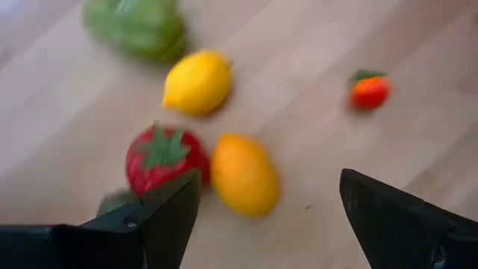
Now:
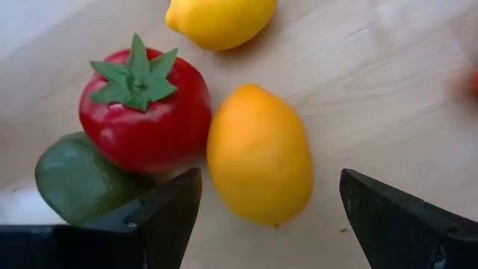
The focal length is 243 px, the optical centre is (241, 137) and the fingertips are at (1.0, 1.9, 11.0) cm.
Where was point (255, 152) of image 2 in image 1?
[242, 176]
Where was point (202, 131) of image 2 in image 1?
[205, 170]
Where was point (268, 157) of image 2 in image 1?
[251, 178]
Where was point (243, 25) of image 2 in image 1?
[215, 96]
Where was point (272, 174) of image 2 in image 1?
[256, 186]
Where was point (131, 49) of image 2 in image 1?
[154, 132]
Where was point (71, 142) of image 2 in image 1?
[118, 198]
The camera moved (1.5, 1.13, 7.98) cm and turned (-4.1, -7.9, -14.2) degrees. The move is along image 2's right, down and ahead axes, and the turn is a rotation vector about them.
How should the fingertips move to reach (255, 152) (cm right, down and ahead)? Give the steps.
Match in image 1: (242, 176)
Lens distortion: small
With the camera's turn undone = (242, 176) rotated by (4.1, 7.9, 14.2) degrees = (268, 162)
Shift in x = 268 − 255 = 13 px
Pixels from centre = 268 − 241 = 27 px
Depth = (focal length × move right − pixels from centre × move ahead) ÷ shift = (243 × 1.5 − 27 × 7.98) ÷ 13 = (364.5 − 215.46) ÷ 13 = 149.04 ÷ 13 = 11.5 cm
Right of the camera = (x − centre x) × depth ÷ focal length = (255 − 241) × 11.5 ÷ 243 = 0.7 cm
Down from the camera = (y − centre y) × depth ÷ focal length = (152 − 137) × 11.5 ÷ 243 = 0.7 cm
From the fingertips = (right, down, depth) − fingertips = (0.7, 0.7, 11.5) − (1.0, 1.9, 11.0) = (-0.3, -1.2, 0.5) cm
Is that point where the fingertips would close? maybe
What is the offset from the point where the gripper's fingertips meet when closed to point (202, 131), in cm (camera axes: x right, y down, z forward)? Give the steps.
Match in image 1: (205, 170)
Lens distortion: small
With the camera's turn undone = (205, 170) rotated by (4.1, 7.9, 14.2) degrees = (234, 147)
Shift in x = 234 − 202 = 32 px
Pixels from centre = 234 − 241 = -7 px
Depth = (focal length × move right − pixels from centre × move ahead) ÷ shift = (243 × 1.5 − (-7) × 7.98) ÷ 32 = (364.5 − (-55.86)) ÷ 32 = 420.36 ÷ 32 = 13.1 cm
Right of the camera = (x − centre x) × depth ÷ focal length = (202 − 241) × 13.1 ÷ 243 = -2.1 cm
Down from the camera = (y − centre y) × depth ÷ focal length = (131 − 137) × 13.1 ÷ 243 = -0.3 cm
From the fingertips = (right, down, depth) − fingertips = (-2.1, -0.3, 13.1) − (1.0, 1.9, 11.0) = (-3.1, -2.2, 2.1) cm
Is that point where the fingertips would close? no
